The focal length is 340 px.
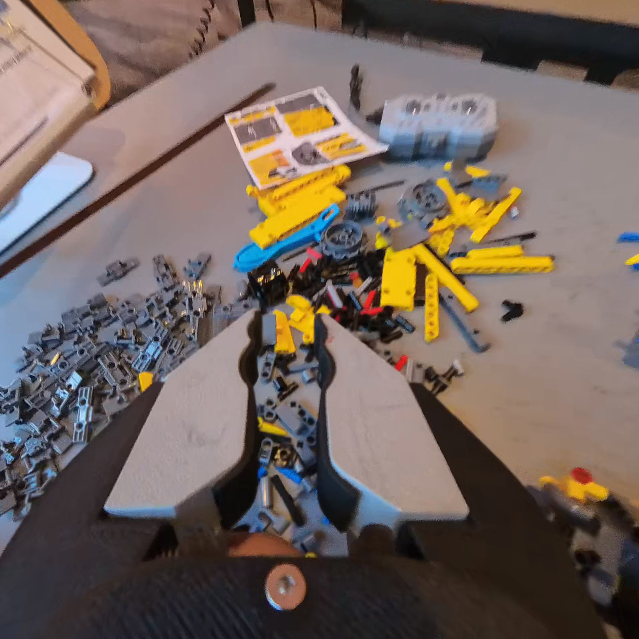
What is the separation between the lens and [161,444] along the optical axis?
0.234 feet

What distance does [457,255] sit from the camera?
0.944 ft

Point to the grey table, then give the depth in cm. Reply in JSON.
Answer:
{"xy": [544, 403], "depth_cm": 22.1}

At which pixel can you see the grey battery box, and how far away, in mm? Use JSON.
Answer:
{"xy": [438, 124], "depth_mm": 338}

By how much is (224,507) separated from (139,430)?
27 millimetres

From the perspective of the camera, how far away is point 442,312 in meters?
0.263

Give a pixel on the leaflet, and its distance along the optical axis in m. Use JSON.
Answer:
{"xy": [301, 133], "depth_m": 0.406}

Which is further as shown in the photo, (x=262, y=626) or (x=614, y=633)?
(x=614, y=633)

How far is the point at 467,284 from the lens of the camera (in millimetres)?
276

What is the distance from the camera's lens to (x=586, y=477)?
17.2 cm

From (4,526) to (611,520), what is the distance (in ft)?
1.069

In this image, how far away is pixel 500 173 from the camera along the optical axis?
34.6cm

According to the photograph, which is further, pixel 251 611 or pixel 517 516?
pixel 517 516

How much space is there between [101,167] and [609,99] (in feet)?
1.812

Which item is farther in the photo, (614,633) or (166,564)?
(614,633)

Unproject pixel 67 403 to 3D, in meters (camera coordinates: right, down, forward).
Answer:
(-0.177, 0.059, 0.220)

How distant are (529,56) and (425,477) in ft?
1.903

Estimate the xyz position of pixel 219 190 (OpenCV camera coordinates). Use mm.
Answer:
(-106, -132, 360)

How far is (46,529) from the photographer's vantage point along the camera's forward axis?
53 mm

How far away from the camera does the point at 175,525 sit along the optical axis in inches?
2.25
